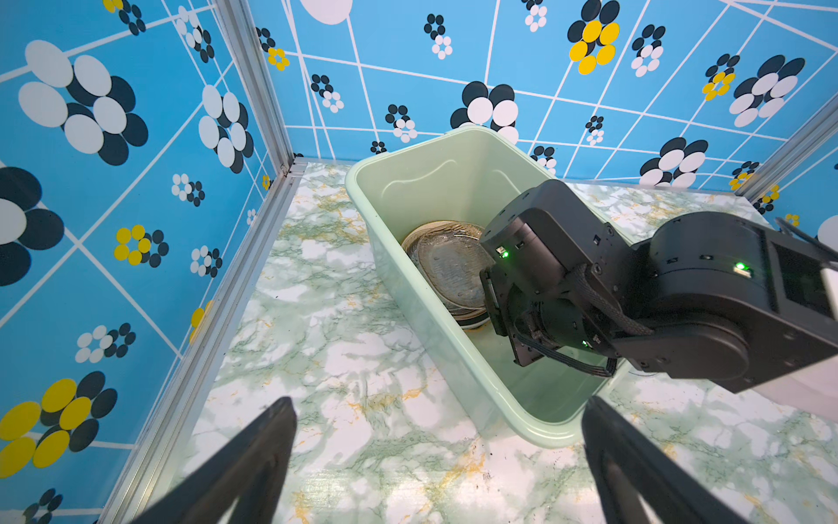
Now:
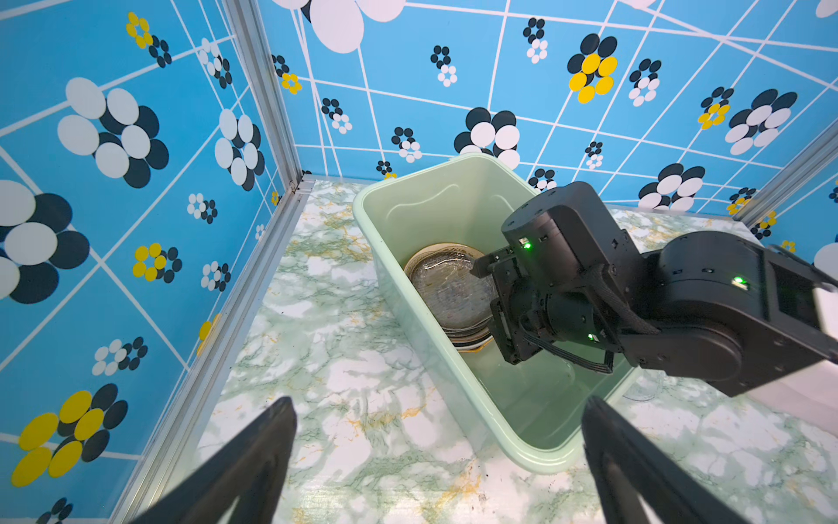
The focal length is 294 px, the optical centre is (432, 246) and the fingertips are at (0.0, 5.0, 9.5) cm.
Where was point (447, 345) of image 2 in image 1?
[450, 322]
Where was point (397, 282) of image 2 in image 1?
[395, 257]
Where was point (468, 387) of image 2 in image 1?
[472, 363]
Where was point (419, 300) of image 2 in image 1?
[419, 274]
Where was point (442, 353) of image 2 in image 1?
[445, 331]
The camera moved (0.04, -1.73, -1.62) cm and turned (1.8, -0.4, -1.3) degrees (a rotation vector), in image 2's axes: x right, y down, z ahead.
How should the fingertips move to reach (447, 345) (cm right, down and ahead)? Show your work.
Match in image 1: (450, 322)
Lens distortion: small, but non-square pixels can throw off triangulation
Depth by eye ≈ 27.8 cm
Right of the camera ≈ 1.4 cm
Down from the camera ≈ 8.8 cm
Offset = (right, down, depth) − fingertips = (1.4, 8.8, 27.8) − (0.0, 5.0, 9.5) = (1.4, 3.8, 18.3) cm
Is that point where the fingertips would close? no
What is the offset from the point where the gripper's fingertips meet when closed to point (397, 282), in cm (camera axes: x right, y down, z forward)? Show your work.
Match in image 1: (395, 257)
Lens distortion: small, but non-square pixels can throw off triangulation
Depth by eye ≈ 31.4 cm
Right of the camera ≈ -3.7 cm
Down from the camera ≈ 3.6 cm
Offset = (right, down, depth) − fingertips = (-3.7, 3.6, 31.4) − (0.0, 5.0, 9.5) = (-3.7, -1.4, 21.9) cm
Is that point where the fingertips would close? no
